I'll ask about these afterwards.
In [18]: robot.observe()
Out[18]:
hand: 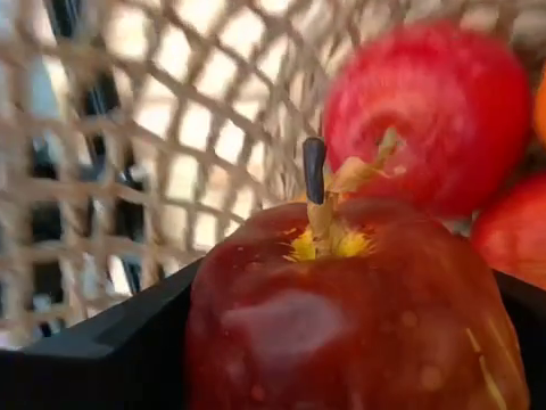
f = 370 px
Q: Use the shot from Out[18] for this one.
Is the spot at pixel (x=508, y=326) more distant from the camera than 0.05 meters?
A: Yep.
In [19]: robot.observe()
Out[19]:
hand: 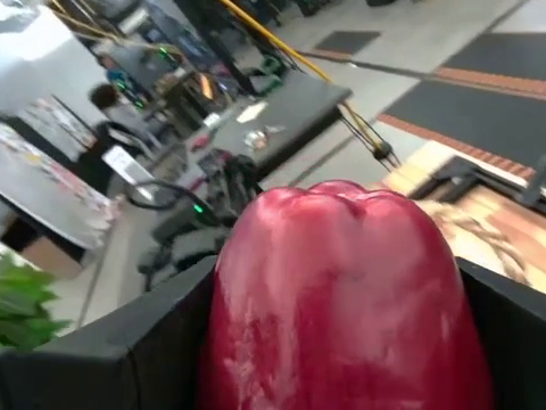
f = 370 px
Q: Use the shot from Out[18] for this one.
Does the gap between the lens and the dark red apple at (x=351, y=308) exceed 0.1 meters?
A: Nope.
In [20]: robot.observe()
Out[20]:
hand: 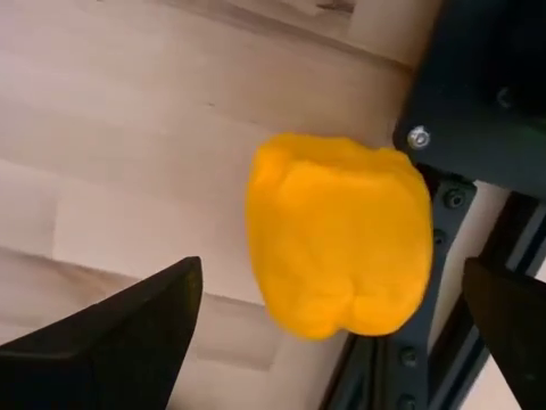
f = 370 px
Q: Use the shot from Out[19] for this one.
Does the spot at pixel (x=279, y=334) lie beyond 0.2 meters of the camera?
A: Nope.
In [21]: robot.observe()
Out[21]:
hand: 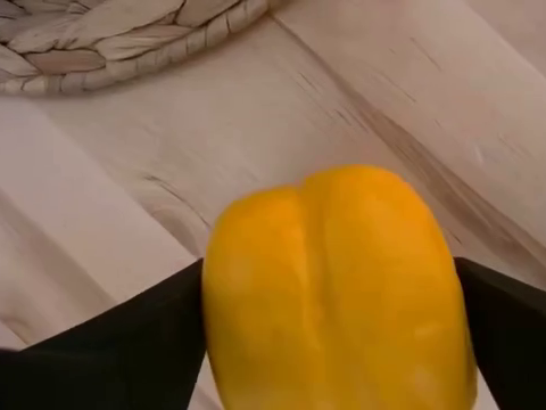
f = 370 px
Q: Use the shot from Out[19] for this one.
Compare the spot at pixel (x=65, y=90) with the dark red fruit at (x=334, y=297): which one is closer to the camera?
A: The closer one is the dark red fruit at (x=334, y=297).
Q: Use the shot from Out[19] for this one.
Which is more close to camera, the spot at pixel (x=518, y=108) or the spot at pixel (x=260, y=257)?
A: The spot at pixel (x=260, y=257) is nearer the lens.
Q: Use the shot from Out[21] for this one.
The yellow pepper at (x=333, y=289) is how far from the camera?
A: Roughly 0.080 meters.
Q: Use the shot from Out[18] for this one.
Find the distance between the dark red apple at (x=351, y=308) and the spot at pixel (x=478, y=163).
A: Best guess: 0.082 meters.
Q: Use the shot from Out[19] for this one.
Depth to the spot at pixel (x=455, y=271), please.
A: The camera is 0.080 meters from the spot at pixel (x=455, y=271).
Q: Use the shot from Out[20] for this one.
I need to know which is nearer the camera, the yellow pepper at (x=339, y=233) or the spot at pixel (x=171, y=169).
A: The closer one is the yellow pepper at (x=339, y=233).
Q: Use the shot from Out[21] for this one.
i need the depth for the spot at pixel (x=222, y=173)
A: 0.149 meters, roughly.
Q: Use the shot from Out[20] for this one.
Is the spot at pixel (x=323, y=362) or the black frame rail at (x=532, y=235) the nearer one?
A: The closer one is the black frame rail at (x=532, y=235).
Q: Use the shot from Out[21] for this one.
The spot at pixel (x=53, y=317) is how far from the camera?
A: Close to 0.174 meters.
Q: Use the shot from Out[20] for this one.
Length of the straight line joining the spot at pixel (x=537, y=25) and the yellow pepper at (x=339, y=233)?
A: I get 0.091 meters.
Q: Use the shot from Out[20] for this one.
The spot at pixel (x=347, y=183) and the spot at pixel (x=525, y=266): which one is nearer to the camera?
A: The spot at pixel (x=347, y=183) is closer.
